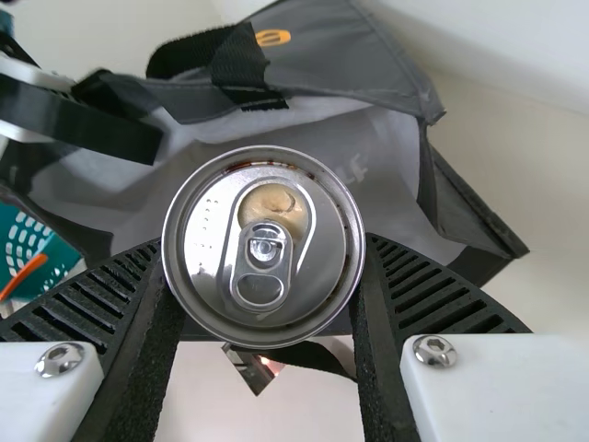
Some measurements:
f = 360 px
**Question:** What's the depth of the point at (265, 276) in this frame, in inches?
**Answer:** 3.7

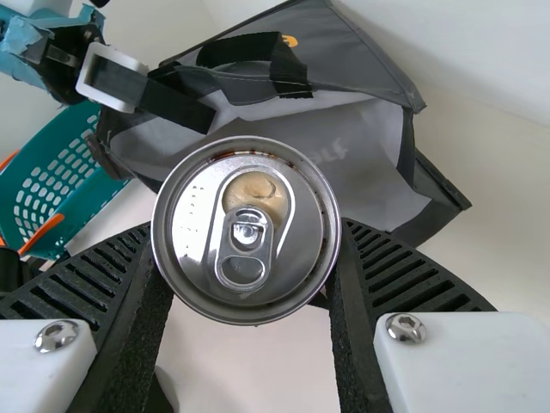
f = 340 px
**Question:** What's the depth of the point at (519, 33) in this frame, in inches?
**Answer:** 14.3

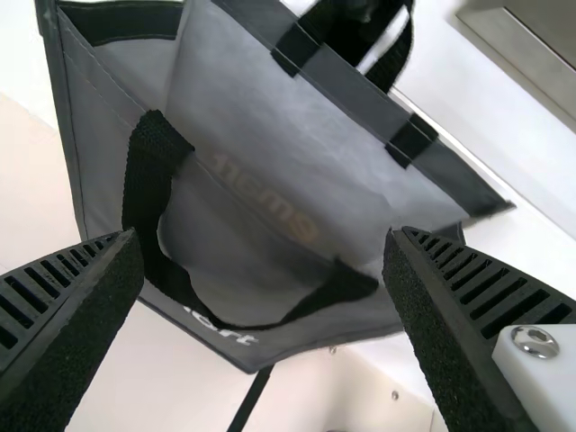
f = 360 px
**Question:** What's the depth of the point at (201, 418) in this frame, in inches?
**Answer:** 18.5

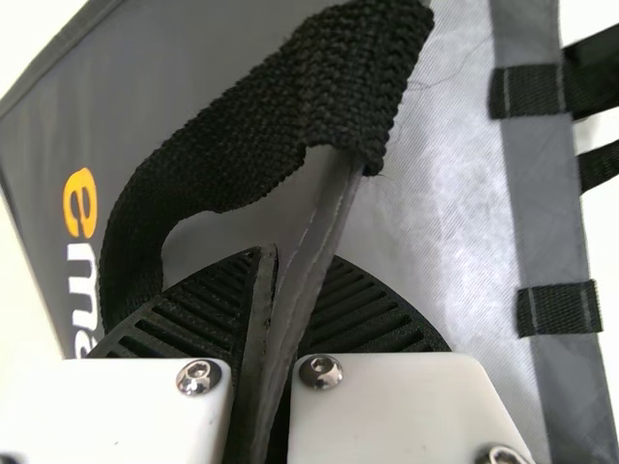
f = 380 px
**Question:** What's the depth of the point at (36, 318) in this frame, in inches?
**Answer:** 14.7

